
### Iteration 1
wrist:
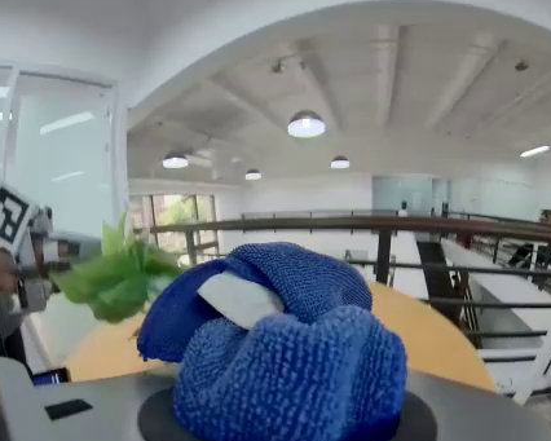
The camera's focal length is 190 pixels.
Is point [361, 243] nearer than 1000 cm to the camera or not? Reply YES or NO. YES

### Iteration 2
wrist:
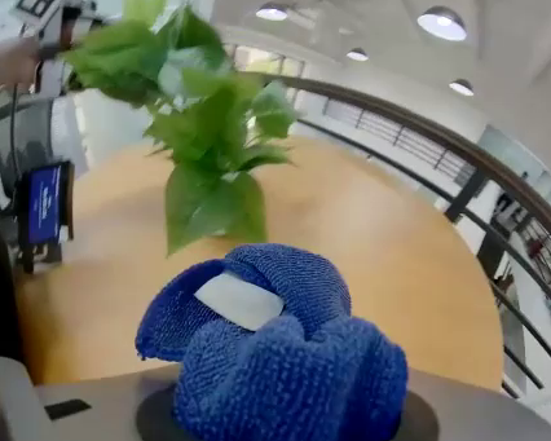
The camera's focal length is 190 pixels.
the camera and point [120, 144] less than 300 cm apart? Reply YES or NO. YES
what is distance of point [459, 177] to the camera 419 cm
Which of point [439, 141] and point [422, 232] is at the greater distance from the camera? point [439, 141]

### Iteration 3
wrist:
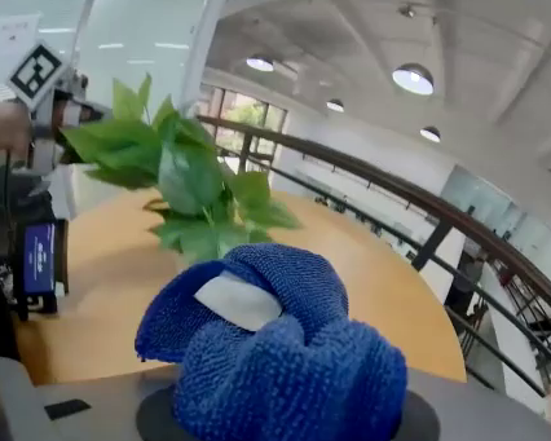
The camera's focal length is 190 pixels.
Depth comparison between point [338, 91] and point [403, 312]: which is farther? point [338, 91]
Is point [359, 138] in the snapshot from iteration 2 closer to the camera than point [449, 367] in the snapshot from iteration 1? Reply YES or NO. NO
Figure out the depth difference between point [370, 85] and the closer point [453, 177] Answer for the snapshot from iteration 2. 86 cm

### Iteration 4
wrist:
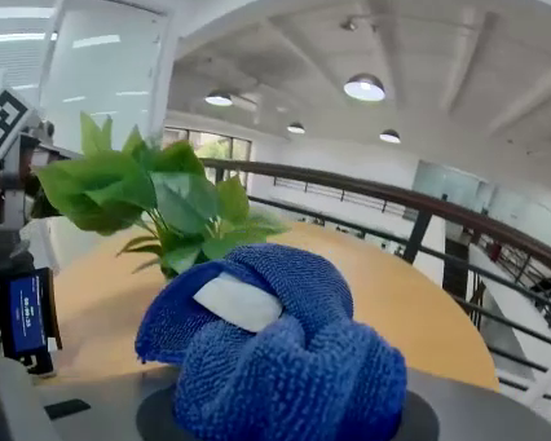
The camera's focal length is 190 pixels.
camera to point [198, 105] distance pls 464 cm
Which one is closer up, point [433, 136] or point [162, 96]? point [162, 96]
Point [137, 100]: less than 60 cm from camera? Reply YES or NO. NO
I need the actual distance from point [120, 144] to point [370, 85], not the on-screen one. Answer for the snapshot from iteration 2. 660 cm
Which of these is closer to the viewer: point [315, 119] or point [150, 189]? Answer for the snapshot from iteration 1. point [315, 119]
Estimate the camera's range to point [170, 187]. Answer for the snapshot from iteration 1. 516 cm
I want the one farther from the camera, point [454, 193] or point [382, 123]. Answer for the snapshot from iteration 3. point [382, 123]
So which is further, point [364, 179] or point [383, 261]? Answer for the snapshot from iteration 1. point [364, 179]
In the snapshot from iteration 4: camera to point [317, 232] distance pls 80 cm
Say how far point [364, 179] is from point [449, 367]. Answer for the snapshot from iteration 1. 643 cm
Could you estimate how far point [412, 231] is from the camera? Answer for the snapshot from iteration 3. 560 cm
